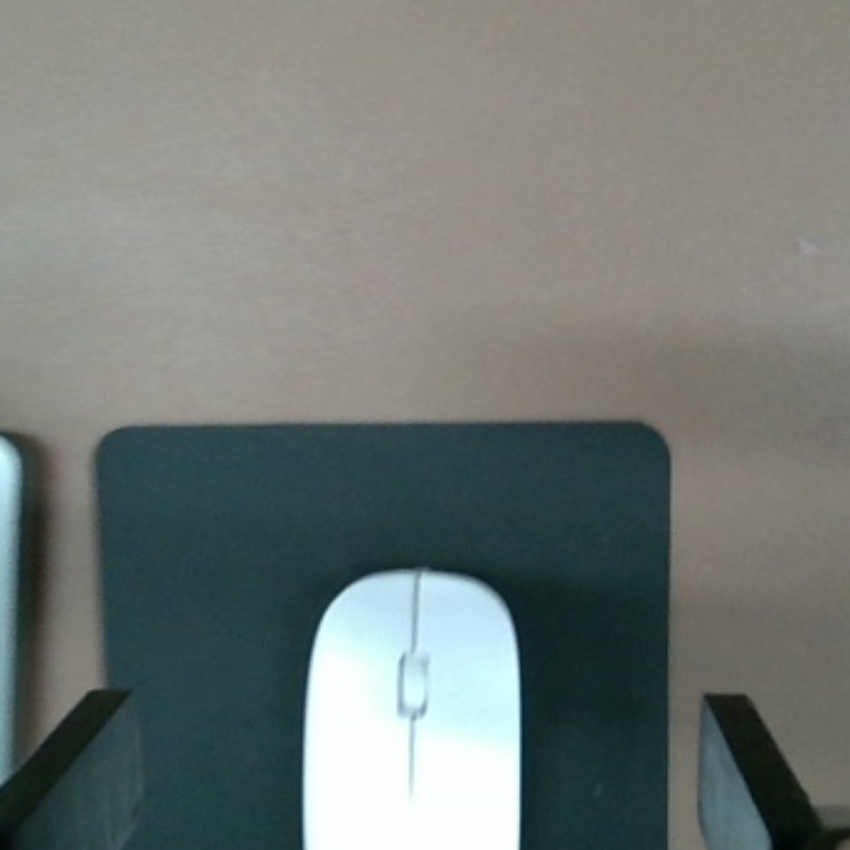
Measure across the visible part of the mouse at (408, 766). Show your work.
Actual size ≈ 5.9 cm
Edges: (304, 766), (521, 766)
Apparent size = 521 - 304 = 217 px
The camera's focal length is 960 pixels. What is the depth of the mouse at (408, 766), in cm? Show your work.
Depth = focal length · actual size / apparent size = 960 · 5.9 / 217 = 26.1 cm
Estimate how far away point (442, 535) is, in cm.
27.2
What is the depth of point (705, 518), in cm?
27.1
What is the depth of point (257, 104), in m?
0.264
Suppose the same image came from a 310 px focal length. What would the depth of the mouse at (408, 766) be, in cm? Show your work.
Depth = focal length · actual size / apparent size = 310 · 5.9 / 217 = 8.4 cm
